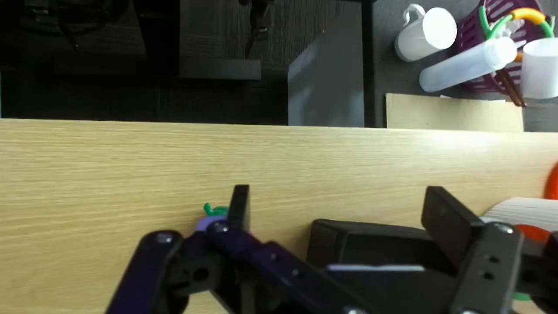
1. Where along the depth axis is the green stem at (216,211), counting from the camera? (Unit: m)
0.276 m
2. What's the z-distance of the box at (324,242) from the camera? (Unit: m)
0.297 m
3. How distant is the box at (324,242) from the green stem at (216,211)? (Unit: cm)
10.4 cm
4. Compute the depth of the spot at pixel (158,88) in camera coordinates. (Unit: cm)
102.8 cm
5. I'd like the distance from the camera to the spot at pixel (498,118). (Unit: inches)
28.0 in
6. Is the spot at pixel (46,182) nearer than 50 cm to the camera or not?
yep
